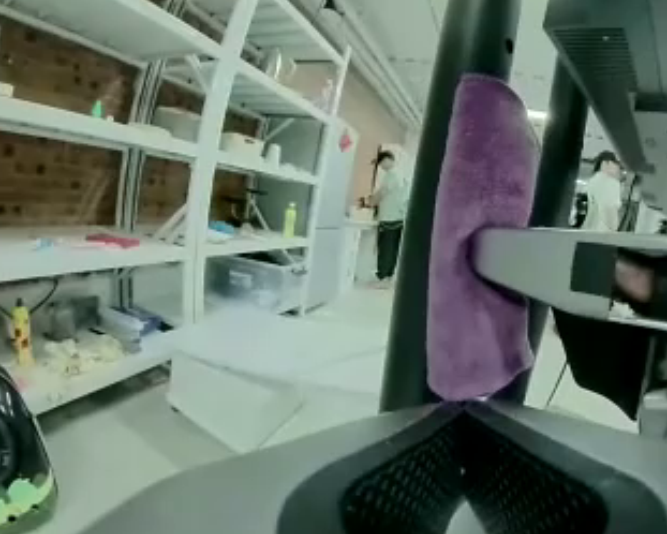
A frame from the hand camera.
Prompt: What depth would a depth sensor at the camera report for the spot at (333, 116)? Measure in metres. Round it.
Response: approx. 2.2 m

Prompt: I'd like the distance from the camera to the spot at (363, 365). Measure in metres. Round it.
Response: approx. 1.0 m

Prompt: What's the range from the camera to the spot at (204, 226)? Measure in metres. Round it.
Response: approx. 1.5 m

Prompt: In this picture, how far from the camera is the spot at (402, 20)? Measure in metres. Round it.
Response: approx. 2.9 m

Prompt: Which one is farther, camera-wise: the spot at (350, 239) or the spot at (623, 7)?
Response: the spot at (350, 239)

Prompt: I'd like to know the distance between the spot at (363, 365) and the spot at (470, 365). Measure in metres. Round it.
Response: approx. 0.9 m

